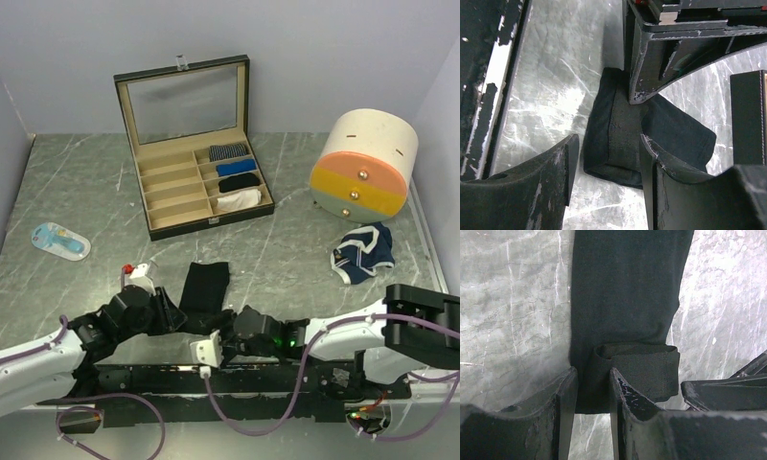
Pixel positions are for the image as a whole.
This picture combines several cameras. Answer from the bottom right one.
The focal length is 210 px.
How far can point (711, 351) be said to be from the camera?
28.5 cm

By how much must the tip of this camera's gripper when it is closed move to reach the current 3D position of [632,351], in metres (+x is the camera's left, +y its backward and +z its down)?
(-0.030, -0.018, -0.013)

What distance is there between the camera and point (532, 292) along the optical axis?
12.4cm

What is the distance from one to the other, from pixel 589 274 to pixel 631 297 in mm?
39

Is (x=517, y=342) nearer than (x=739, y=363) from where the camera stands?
Yes

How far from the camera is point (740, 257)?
0.300 metres

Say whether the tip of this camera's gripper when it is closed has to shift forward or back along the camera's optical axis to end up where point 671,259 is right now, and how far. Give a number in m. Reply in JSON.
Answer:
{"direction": "forward", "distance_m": 0.042}

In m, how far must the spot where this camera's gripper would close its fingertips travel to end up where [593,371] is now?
0.002

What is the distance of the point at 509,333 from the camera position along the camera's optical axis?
11.9 cm

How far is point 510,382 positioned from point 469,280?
62mm

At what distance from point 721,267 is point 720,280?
0.017 meters

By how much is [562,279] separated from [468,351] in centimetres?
7.1

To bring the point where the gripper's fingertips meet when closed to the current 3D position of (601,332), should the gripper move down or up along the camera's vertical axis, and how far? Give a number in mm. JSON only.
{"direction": "up", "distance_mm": 28}

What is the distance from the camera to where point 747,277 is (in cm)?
32.7

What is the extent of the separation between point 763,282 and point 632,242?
1.042ft

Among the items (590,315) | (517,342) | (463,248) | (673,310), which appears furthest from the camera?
(673,310)

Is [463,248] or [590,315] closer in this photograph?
[463,248]

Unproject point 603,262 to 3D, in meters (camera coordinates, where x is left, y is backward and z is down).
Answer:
(0.007, -0.150, -0.060)

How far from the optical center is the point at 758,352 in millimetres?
407

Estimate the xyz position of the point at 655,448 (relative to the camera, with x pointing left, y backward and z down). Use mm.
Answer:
(-7, -35, 17)

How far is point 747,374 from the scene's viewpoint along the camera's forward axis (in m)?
0.374

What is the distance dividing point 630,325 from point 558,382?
0.269 ft

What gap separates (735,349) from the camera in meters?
0.334

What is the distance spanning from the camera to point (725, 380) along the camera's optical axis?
15.8 cm

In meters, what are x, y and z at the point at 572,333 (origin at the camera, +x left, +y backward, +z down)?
(0.029, -0.146, -0.008)

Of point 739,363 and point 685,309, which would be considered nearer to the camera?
point 685,309

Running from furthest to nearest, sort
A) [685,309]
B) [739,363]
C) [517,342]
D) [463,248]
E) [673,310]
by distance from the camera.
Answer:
[739,363] → [685,309] → [673,310] → [517,342] → [463,248]
